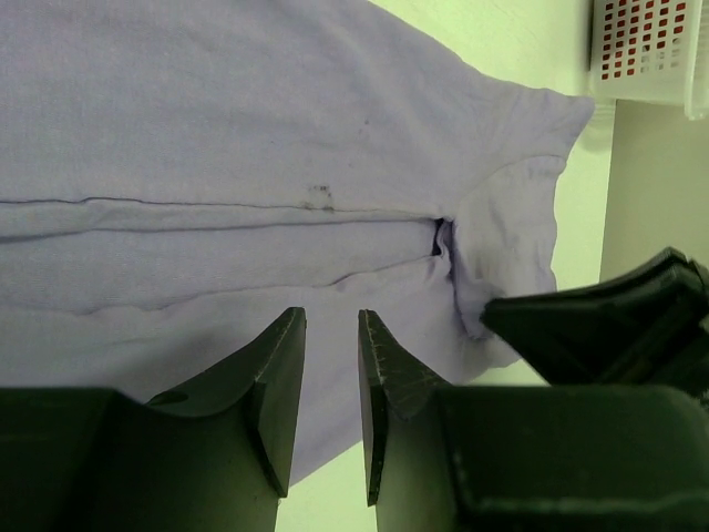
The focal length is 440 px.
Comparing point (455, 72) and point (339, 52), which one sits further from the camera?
point (455, 72)

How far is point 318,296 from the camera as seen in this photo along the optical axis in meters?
0.219

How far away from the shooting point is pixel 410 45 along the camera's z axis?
252mm

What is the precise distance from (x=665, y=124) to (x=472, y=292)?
1.621 ft

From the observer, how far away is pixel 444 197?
0.295m

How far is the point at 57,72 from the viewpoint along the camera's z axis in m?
0.128

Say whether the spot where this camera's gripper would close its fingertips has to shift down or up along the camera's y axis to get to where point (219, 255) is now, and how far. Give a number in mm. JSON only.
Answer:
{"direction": "up", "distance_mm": 23}

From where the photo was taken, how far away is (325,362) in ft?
0.750

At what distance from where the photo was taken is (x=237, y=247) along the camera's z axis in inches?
7.15

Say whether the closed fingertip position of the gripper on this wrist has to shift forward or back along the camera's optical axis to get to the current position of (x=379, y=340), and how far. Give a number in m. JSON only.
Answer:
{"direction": "back", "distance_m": 0.039}

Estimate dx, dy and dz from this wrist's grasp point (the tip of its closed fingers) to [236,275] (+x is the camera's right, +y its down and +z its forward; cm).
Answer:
(-4.1, -1.5, 3.3)

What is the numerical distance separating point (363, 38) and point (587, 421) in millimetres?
231

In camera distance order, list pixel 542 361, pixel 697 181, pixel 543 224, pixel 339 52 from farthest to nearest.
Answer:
pixel 697 181
pixel 543 224
pixel 542 361
pixel 339 52

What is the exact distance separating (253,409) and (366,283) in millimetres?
173

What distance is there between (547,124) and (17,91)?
40.4cm

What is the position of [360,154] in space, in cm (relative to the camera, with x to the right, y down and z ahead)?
(0.8, -6.1, 23.1)

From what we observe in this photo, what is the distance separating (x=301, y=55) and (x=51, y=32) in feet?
0.326

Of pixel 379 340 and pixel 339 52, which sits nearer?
pixel 379 340

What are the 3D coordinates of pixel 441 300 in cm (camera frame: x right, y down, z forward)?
(6.8, 2.2, 31.1)

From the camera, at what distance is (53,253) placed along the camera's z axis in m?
0.133

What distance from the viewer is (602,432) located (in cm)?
3.2

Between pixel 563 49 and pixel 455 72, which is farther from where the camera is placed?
pixel 563 49

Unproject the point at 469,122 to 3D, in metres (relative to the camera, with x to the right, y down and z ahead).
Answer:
(0.087, -0.105, 0.308)

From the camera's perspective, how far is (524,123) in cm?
37.0

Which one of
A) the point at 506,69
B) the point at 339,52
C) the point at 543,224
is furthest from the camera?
the point at 543,224

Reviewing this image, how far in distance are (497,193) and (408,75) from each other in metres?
0.150

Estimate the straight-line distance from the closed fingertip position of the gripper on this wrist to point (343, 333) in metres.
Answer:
0.089
